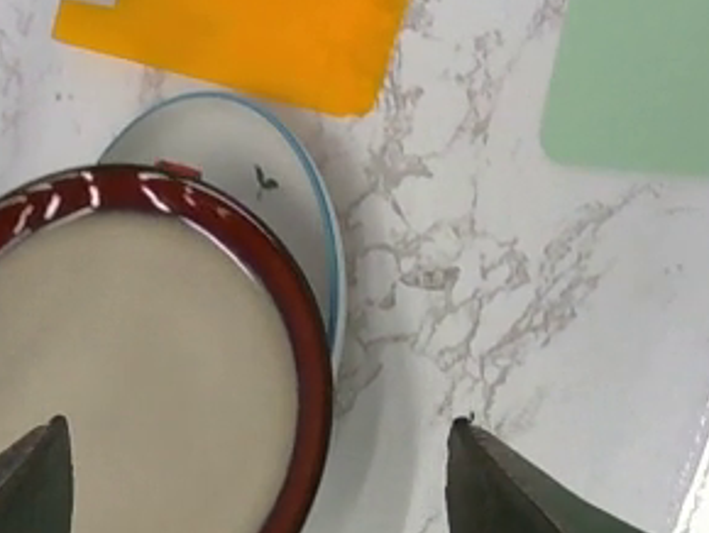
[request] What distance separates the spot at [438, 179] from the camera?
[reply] Around 37.2 centimeters
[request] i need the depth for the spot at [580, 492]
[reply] Around 31.7 centimeters
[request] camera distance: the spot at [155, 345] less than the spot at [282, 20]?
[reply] Yes
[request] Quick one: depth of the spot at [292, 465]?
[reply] Around 34.6 centimeters
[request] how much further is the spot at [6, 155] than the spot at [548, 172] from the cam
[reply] Around 24.9 centimeters
